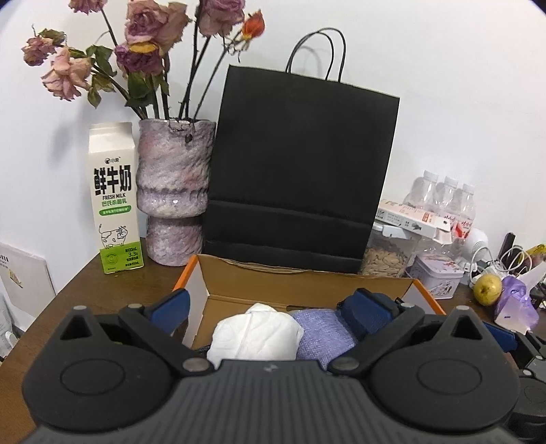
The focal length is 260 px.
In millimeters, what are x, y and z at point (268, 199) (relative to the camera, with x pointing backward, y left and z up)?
(-371, 4, 42)

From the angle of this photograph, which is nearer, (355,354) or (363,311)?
(355,354)

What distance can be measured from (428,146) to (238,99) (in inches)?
15.59

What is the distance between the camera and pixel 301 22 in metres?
0.36

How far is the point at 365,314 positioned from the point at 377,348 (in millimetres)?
57

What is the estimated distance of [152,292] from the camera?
1.121ft

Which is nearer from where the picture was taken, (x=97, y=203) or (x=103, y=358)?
(x=103, y=358)

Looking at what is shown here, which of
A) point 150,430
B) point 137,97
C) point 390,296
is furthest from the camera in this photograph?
point 390,296

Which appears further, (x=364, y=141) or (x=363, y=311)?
(x=364, y=141)

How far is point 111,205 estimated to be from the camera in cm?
32.3

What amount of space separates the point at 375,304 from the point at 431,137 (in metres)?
0.49

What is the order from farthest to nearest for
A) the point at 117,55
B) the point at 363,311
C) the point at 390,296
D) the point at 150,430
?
the point at 390,296 → the point at 117,55 → the point at 363,311 → the point at 150,430

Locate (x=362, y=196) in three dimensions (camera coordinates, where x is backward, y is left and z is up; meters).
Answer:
(-0.361, -0.136, 0.047)

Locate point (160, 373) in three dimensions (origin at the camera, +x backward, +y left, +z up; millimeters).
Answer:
(-52, 28, -36)

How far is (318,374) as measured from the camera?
0.181 feet

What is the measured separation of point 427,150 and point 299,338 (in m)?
0.46

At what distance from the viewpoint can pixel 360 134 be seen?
328mm

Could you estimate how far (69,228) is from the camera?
51.2 centimetres

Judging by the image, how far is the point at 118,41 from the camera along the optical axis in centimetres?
35.0

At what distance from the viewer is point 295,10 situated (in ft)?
1.13

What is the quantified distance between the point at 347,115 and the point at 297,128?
0.07 metres

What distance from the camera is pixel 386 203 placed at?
0.44 m

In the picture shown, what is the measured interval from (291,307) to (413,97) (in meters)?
0.46
